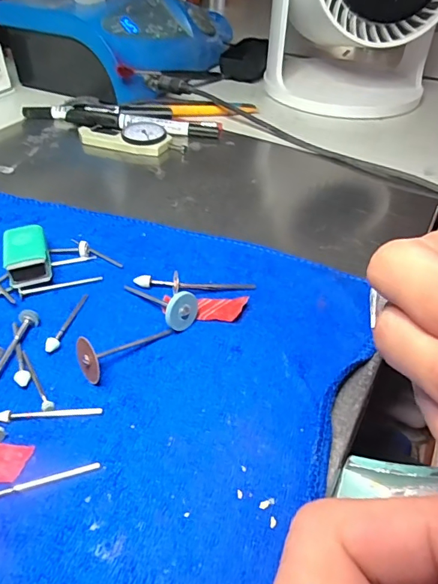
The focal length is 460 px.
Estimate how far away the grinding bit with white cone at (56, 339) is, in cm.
23.0
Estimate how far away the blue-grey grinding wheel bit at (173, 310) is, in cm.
23.7
